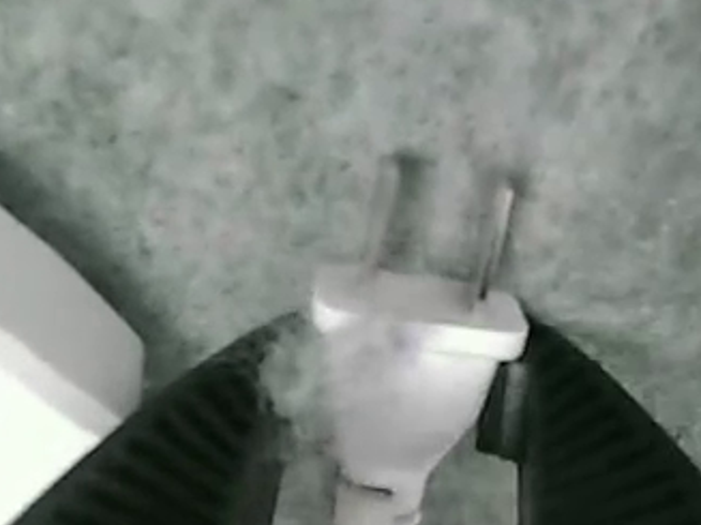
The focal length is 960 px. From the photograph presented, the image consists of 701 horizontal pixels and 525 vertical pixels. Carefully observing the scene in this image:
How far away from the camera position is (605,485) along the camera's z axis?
9.6 centimetres

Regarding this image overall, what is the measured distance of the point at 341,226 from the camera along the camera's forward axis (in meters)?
0.114

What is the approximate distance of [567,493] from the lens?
0.315 ft

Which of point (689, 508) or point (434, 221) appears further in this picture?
point (434, 221)

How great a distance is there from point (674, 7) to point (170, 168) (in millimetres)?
58

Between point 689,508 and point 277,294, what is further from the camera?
point 277,294

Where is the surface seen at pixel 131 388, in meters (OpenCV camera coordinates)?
(-0.025, 0.014, 0.113)

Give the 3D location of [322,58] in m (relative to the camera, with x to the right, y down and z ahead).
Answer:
(-0.003, -0.022, 0.104)

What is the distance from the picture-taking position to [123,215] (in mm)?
114

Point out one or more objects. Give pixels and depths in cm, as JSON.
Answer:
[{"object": "white two-prong plug", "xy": [404, 393], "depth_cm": 11.3}]

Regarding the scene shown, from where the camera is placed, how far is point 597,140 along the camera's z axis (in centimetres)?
10.8

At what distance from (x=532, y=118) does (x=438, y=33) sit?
15 millimetres

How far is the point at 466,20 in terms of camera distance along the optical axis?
0.101 metres

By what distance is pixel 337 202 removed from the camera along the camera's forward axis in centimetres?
11.2

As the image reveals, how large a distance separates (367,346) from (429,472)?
0.064 ft

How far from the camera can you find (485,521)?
5.33 inches

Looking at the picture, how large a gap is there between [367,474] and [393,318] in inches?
0.85

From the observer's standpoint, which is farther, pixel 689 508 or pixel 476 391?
pixel 476 391
